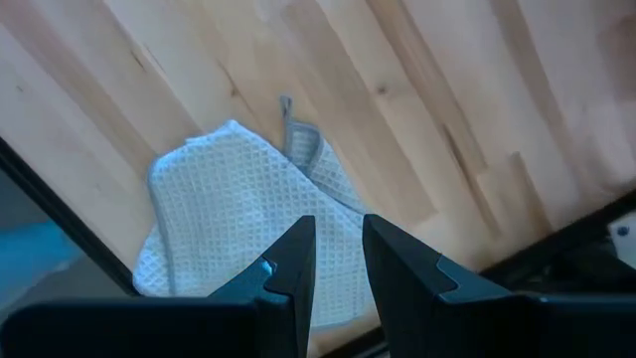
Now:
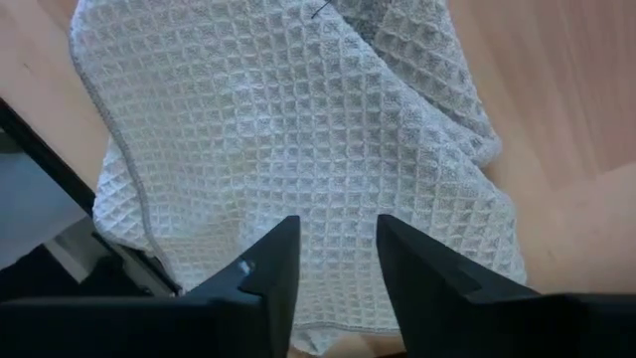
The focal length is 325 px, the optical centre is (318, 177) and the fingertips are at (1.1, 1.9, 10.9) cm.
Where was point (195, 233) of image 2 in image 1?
[208, 283]
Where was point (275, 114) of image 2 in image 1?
[263, 210]
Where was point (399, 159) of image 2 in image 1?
[326, 228]
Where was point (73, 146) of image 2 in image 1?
[118, 234]
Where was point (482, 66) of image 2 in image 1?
[357, 185]
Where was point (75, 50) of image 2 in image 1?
[153, 182]
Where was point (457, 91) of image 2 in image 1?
[348, 196]
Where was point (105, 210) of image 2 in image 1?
[145, 275]
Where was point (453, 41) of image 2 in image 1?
[344, 176]
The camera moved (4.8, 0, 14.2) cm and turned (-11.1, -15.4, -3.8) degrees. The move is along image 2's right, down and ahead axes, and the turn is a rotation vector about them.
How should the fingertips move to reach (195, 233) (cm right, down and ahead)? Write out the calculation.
In image 1: (208, 283)
Lens distortion: small
Without the rotation = (208, 283) rotated by (11.1, 15.4, 3.8) degrees = (298, 209)
Disparity in x = 298 - 195 = 103 px
Pixels from centre = 298 - 318 = -20 px
Depth = (focal length * move right - pixels from centre * move ahead) / disparity = (325 * 4.8 - (-20) * 14.2) / 103 = (1560 - (-284)) / 103 = 1844 / 103 = 17.9 cm
Right of the camera = (x - centre x) * depth / focal length = (195 - 318) * 17.9 / 325 = -6.8 cm
Down from the camera = (y - centre y) * depth / focal length = (233 - 177) * 17.9 / 325 = 3.1 cm
From the fingertips = (right, down, depth) - fingertips = (-6.8, 3.1, 17.9) - (1.1, 1.9, 10.9) = (-7.9, 1.2, 7.0) cm
Would the fingertips close on that exact spot? no
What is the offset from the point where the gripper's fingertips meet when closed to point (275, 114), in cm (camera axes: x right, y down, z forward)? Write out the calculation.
In image 1: (263, 210)
Lens distortion: small
Without the rotation = (263, 210) rotated by (11.1, 15.4, 3.8) degrees = (351, 146)
Disparity in x = 351 - 275 = 76 px
Pixels from centre = 351 - 318 = 33 px
Depth = (focal length * move right - pixels from centre * move ahead) / disparity = (325 * 4.8 - 33 * 14.2) / 76 = (1560 - 468.6) / 76 = 1091.4 / 76 = 14.4 cm
Right of the camera = (x - centre x) * depth / focal length = (275 - 318) * 14.4 / 325 = -1.9 cm
Down from the camera = (y - centre y) * depth / focal length = (114 - 177) * 14.4 / 325 = -2.8 cm
From the fingertips = (right, down, depth) - fingertips = (-1.9, -2.8, 14.4) - (1.1, 1.9, 10.9) = (-3.0, -4.7, 3.5) cm
Would the fingertips close on that exact spot? no
